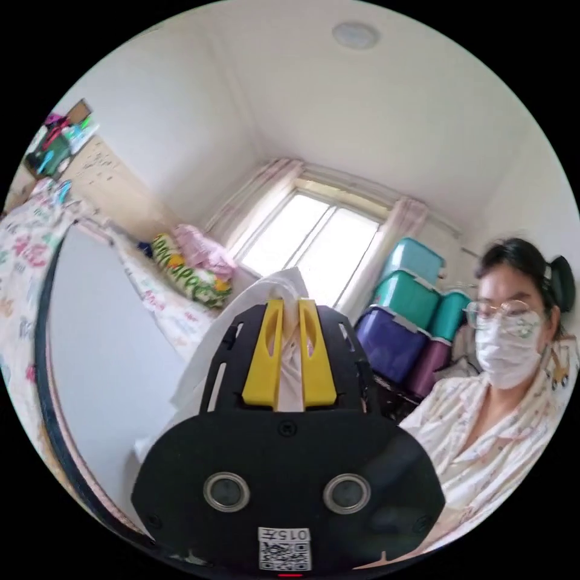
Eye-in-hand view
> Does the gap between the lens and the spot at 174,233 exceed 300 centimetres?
No.
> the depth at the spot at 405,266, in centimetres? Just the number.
122.1
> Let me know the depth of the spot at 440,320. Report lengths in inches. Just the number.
39.9
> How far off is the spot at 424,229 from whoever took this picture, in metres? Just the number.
1.887
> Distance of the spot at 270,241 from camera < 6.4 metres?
Yes.
